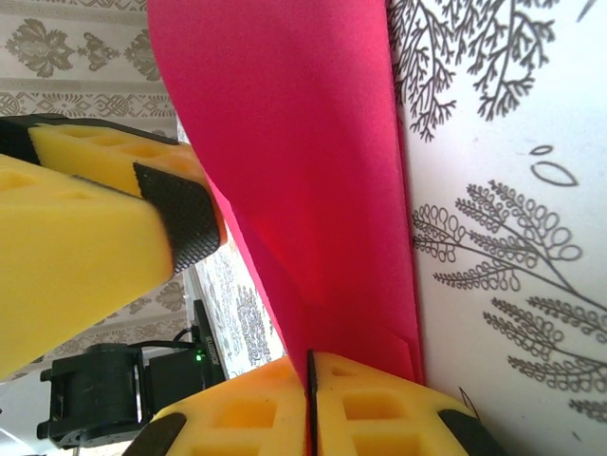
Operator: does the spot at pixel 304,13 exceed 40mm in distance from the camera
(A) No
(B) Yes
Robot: B
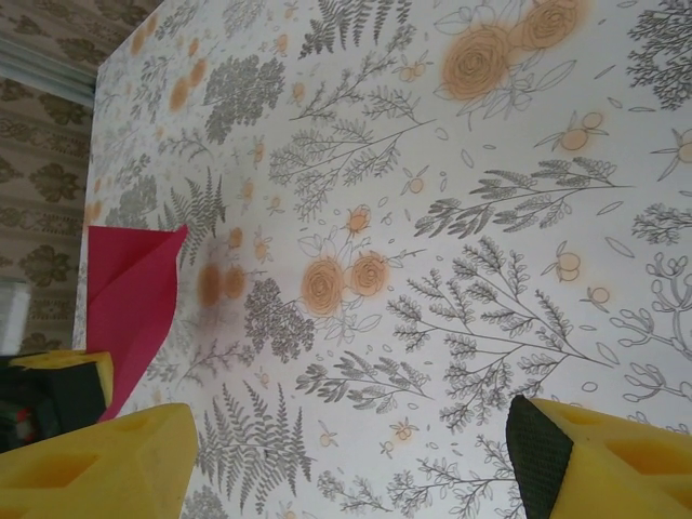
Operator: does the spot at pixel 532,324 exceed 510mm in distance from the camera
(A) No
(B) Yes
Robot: A
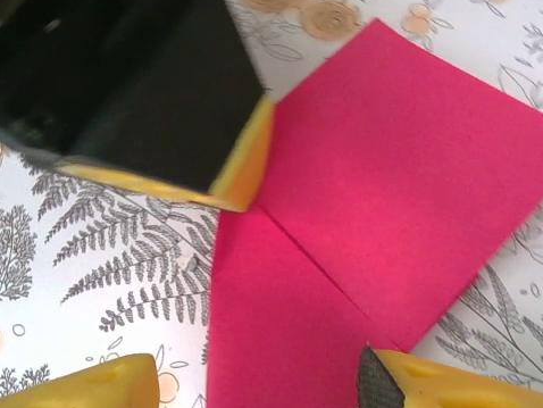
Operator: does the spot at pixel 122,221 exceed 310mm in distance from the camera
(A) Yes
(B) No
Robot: B
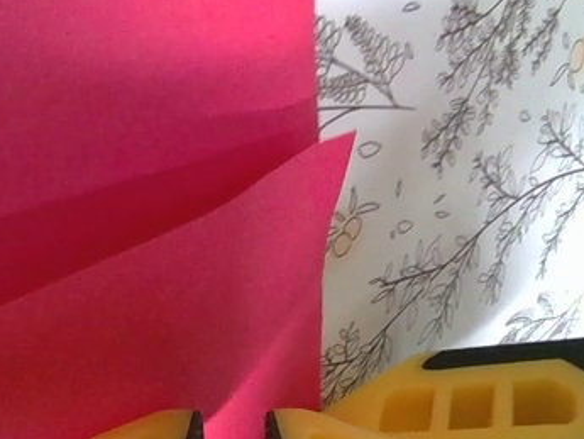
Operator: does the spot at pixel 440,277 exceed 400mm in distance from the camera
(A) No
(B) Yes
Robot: A
